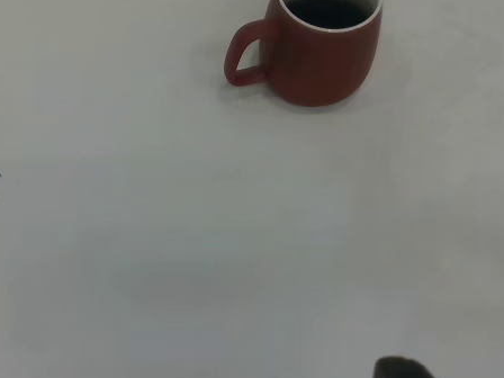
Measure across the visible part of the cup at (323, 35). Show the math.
Physical size ≈ 9.0 cm
Edges: (264, 18), (375, 51)
Size in pixels = √((375 - 264)² + (51 - 18)²) = 116 px
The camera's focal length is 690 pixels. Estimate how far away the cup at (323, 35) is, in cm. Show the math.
Depth = focal length · physical size / size in pixels = 690 · 9.0 / 116 = 53.5 cm
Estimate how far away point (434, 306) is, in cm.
49.7
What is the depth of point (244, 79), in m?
0.560
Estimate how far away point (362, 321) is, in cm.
49.3
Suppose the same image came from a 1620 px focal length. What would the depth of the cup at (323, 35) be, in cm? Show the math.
Depth = focal length · physical size / size in pixels = 1620 · 9.0 / 116 = 125.7 cm
